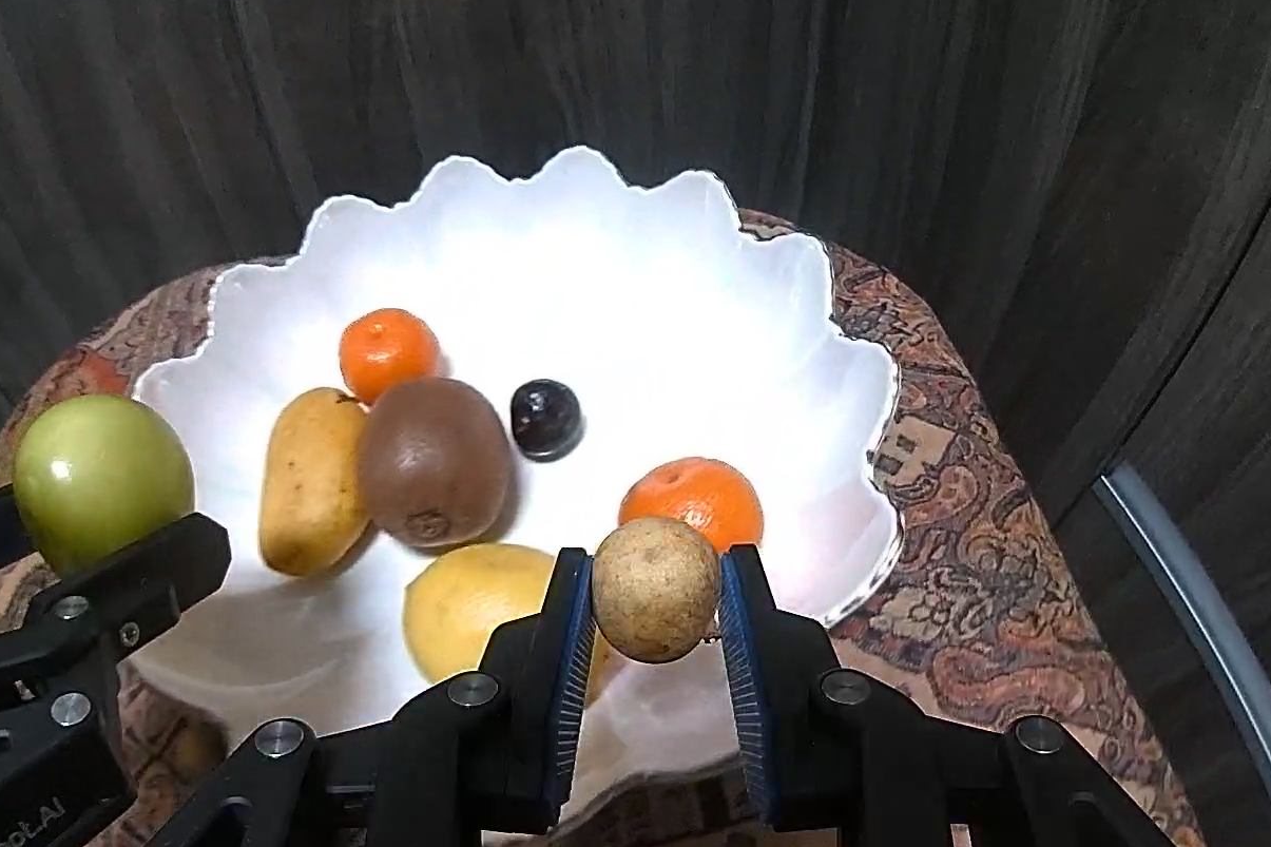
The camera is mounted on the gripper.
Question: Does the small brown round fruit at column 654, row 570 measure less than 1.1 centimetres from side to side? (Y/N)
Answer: N.

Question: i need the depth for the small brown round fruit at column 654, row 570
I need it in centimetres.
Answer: The picture puts the small brown round fruit at column 654, row 570 at a depth of 10.5 centimetres.

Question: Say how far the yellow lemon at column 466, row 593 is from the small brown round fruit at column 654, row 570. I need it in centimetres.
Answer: The vector from the yellow lemon at column 466, row 593 to the small brown round fruit at column 654, row 570 has a length of 8.1 centimetres.

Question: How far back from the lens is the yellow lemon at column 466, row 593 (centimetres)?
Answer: Along the camera's viewing axis, the yellow lemon at column 466, row 593 is 16.4 centimetres out.

